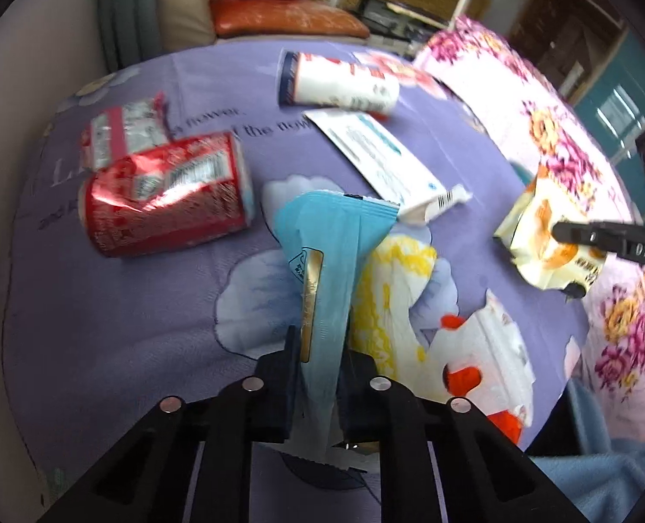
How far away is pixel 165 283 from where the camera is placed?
0.135 m

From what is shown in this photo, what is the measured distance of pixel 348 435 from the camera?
0.210 ft

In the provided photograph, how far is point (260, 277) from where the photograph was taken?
0.489ft

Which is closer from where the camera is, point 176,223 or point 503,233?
point 176,223

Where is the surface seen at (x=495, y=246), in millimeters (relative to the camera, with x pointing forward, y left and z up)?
(215, -165, 15)

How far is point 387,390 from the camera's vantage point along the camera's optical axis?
7.4 centimetres

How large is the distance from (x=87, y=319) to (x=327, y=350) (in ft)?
0.480

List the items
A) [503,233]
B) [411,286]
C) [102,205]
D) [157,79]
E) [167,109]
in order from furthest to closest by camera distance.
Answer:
[157,79], [167,109], [503,233], [411,286], [102,205]

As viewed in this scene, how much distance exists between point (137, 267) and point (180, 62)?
297mm

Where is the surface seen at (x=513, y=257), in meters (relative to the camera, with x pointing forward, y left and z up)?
(0.169, -0.150, 0.004)

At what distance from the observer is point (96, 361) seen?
10.4cm

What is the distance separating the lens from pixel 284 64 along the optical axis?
0.179 metres

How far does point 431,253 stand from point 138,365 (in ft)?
0.606

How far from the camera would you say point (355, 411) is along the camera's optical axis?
0.069 m

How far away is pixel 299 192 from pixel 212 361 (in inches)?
4.89

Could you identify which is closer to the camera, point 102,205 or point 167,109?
point 102,205

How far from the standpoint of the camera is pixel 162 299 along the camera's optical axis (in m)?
0.131

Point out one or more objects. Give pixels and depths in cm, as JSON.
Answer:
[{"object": "yellow tissue", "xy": [389, 299], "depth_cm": 13.9}, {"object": "red can", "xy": [165, 203], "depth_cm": 10.8}, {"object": "printed napkin", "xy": [485, 358], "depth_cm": 12.2}, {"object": "white tube", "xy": [338, 82], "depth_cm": 19.4}, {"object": "light blue wrapper", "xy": [330, 255], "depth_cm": 10.1}, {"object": "white box", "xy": [381, 160], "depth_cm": 19.3}]
